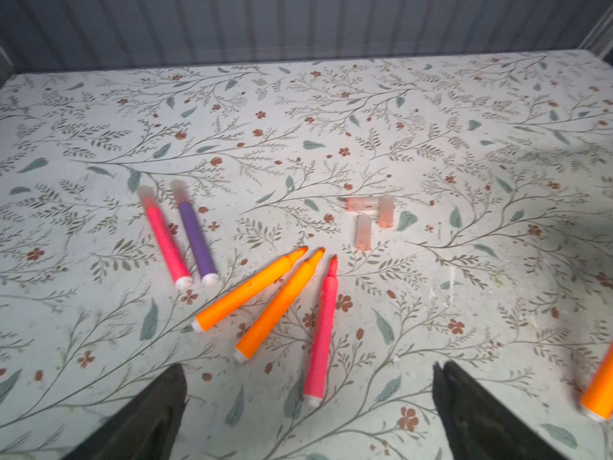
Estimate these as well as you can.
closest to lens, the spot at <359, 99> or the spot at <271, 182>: The spot at <271, 182>.
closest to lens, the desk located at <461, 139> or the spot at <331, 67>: The desk located at <461, 139>.
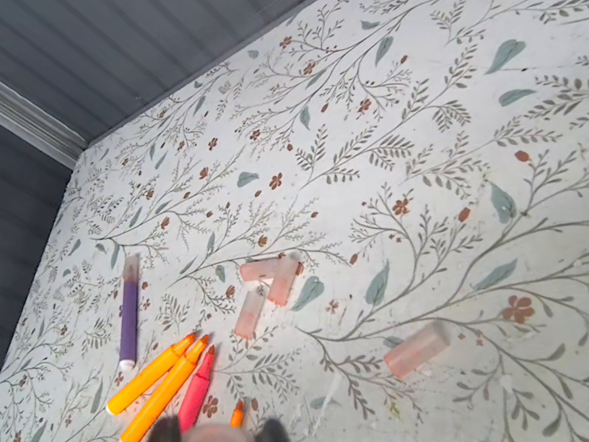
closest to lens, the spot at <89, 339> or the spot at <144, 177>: The spot at <89, 339>.
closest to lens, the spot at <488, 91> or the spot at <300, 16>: The spot at <488, 91>.
